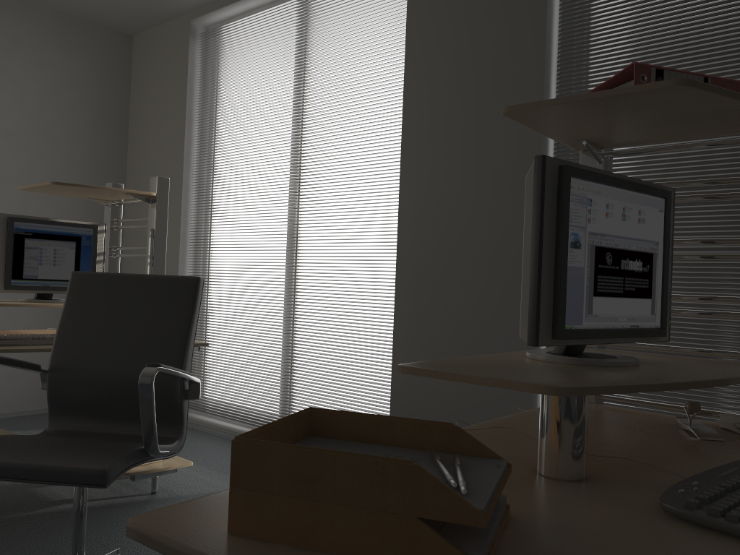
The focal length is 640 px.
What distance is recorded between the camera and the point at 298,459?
0.74 metres

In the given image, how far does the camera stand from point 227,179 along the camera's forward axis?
449 cm

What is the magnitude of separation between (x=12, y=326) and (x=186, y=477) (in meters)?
2.12

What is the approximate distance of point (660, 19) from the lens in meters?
2.65

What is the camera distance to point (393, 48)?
11.7 ft

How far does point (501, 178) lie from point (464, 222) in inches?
10.8

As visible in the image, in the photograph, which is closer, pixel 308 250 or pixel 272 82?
pixel 308 250

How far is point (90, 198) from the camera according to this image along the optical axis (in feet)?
11.6

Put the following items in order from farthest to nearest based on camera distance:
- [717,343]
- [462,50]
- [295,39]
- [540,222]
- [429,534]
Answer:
1. [295,39]
2. [462,50]
3. [717,343]
4. [540,222]
5. [429,534]

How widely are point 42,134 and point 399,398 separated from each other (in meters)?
3.34

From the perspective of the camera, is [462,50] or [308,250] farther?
[308,250]

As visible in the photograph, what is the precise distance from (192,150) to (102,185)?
34.6 inches

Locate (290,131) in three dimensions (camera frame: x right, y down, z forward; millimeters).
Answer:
(-527, -961, 4231)

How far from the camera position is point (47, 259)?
3164 mm

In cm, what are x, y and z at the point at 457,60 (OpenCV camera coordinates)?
(43, -108, 319)

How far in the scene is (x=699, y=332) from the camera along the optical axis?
2498 millimetres

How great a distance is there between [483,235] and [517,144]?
44 centimetres

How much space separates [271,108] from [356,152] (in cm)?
100

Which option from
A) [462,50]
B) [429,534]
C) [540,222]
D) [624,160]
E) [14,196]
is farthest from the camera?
[14,196]

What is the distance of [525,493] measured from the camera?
3.19ft

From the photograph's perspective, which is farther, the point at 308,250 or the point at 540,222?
the point at 308,250

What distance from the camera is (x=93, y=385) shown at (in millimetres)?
2174

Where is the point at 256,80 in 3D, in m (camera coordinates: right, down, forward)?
(-0.76, -1.32, 4.31)
